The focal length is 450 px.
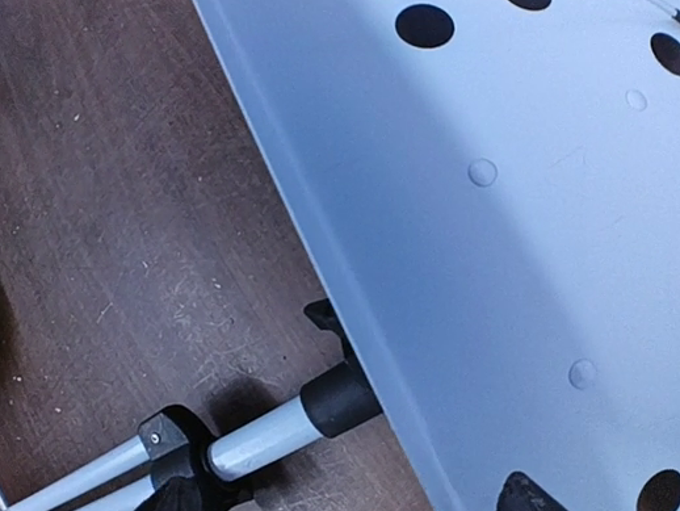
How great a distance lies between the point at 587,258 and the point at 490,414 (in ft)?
0.172

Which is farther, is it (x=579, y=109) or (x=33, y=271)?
(x=33, y=271)

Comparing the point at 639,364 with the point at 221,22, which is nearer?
the point at 639,364

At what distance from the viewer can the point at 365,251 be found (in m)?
0.122

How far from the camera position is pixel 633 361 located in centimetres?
10.9

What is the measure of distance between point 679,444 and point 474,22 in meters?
0.152

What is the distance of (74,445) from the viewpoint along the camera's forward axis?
0.793ft

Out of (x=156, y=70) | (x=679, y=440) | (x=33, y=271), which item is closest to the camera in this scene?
(x=679, y=440)

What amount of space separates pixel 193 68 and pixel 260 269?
0.120 m

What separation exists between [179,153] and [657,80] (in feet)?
0.727

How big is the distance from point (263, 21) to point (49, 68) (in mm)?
239

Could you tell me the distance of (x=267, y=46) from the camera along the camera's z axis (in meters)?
0.136

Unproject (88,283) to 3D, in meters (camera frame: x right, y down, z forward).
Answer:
(-0.151, 0.016, 0.239)

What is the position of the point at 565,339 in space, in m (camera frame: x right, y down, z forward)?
(0.063, 0.023, 0.112)

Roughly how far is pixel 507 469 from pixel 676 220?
0.094 m

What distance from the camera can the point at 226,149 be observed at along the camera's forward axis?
214 mm

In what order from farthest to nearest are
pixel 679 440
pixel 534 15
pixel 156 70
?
pixel 156 70, pixel 534 15, pixel 679 440

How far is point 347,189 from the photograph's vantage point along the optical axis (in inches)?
4.93

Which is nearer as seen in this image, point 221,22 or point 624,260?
point 624,260

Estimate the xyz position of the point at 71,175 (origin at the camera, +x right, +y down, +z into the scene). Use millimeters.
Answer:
(-173, -52, 248)

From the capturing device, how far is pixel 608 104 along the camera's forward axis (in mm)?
122

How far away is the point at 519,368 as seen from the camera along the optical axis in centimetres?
11.2

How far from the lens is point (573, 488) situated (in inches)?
4.10
